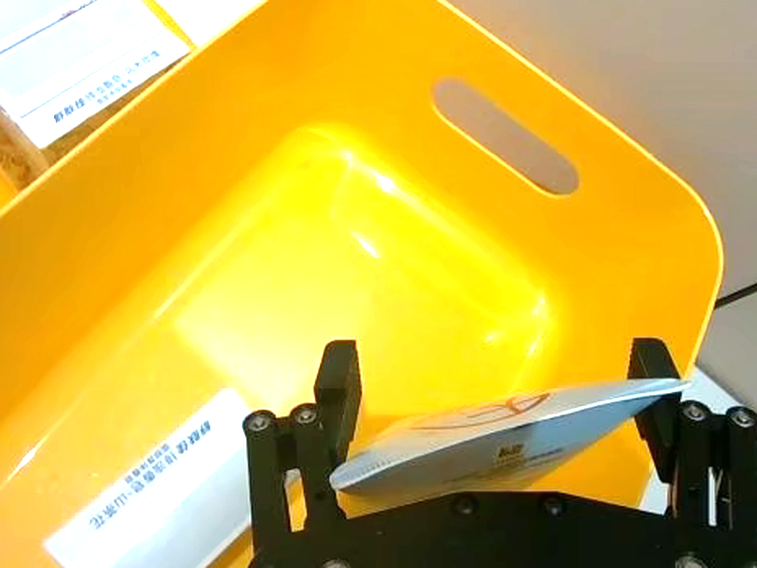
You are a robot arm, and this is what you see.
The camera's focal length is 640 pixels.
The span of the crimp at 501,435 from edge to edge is 15 mm.
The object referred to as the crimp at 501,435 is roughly 72 mm long.
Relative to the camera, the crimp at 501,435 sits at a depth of 132 mm.
